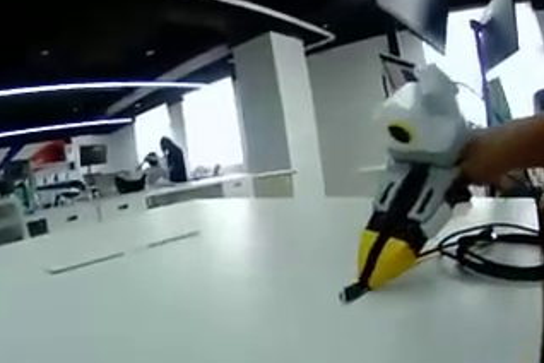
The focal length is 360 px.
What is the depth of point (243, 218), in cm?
79.0
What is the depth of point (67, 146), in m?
5.697
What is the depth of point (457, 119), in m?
0.252
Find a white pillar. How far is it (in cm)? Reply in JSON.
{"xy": [276, 108], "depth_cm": 442.9}
